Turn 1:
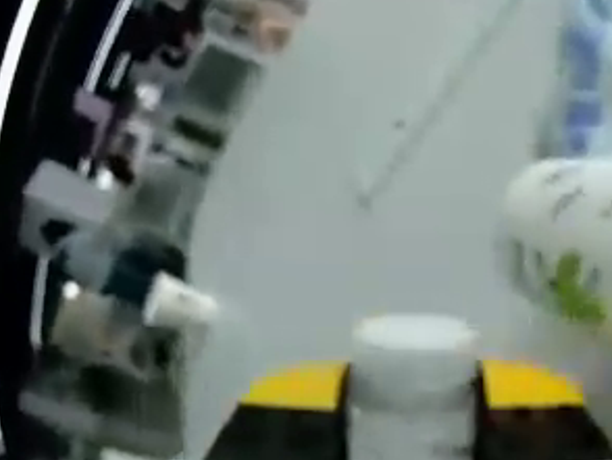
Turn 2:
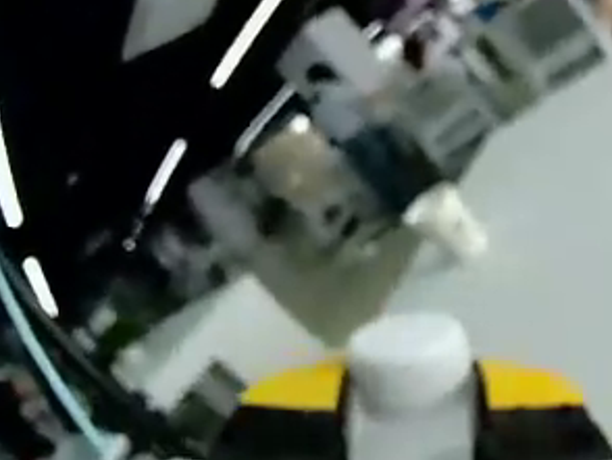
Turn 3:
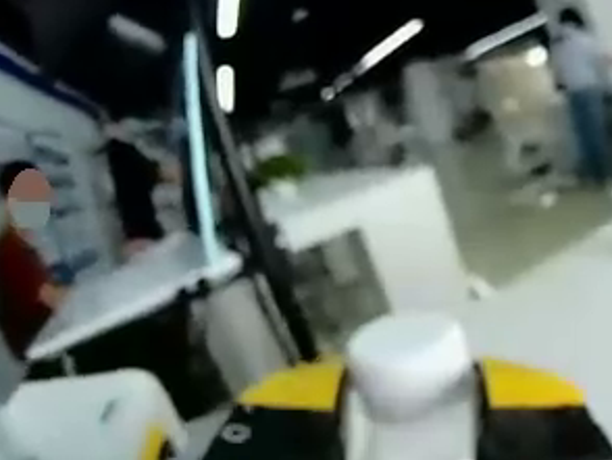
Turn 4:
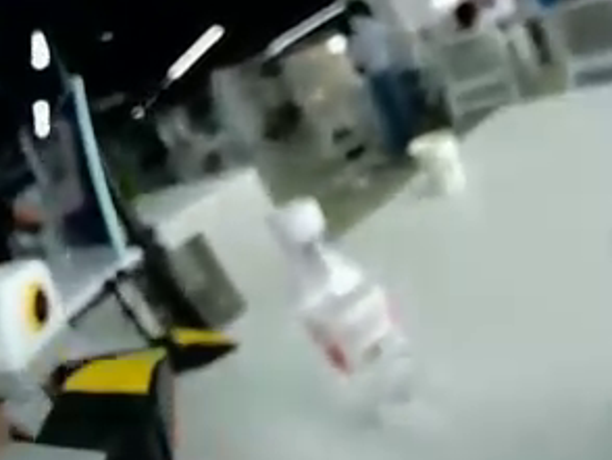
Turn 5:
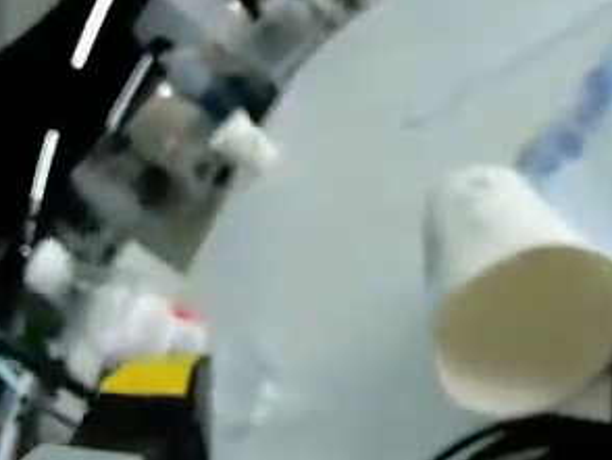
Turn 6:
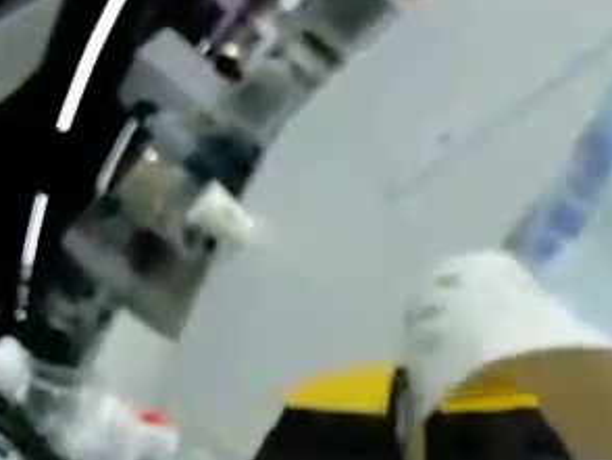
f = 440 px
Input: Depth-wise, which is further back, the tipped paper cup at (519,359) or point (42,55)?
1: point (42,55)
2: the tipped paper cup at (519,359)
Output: 1
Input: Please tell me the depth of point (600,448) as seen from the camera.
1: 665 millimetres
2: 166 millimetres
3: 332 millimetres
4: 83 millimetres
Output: 4
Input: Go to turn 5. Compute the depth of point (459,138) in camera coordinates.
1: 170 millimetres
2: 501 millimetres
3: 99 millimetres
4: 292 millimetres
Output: 4
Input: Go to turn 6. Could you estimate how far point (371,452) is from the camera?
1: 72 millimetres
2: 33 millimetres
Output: 1
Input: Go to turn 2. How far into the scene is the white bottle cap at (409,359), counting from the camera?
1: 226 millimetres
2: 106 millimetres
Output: 2
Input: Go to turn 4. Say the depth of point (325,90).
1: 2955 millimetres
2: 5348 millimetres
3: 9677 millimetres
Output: 2
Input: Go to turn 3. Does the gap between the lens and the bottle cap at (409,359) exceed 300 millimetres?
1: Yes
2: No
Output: 2
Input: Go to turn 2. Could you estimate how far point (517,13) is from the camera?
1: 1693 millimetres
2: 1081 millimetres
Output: 1
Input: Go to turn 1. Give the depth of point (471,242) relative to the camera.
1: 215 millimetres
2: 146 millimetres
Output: 1
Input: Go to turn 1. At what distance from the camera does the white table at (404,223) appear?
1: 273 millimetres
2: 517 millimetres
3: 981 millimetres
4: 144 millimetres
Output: 1
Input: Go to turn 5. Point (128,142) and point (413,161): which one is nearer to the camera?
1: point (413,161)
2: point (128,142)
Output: 1
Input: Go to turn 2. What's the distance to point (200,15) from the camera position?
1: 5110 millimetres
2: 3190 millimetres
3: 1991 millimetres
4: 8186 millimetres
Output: 2
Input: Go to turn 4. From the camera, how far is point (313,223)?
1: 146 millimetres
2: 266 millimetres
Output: 2
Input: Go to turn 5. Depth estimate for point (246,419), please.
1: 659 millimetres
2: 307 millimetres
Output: 2
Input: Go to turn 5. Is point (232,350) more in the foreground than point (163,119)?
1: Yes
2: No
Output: 1
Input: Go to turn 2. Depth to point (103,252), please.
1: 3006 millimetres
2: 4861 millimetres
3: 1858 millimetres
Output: 2
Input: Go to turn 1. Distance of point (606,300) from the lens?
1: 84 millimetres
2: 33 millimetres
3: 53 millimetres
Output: 1
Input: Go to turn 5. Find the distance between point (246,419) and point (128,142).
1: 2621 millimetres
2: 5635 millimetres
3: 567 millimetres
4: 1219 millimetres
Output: 2
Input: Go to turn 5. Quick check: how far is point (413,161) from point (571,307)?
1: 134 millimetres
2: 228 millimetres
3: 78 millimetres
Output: 2
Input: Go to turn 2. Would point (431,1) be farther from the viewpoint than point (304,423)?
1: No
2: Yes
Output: 2
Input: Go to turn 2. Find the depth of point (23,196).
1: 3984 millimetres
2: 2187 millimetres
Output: 1
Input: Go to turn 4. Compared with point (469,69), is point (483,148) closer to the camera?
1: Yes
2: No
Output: 1
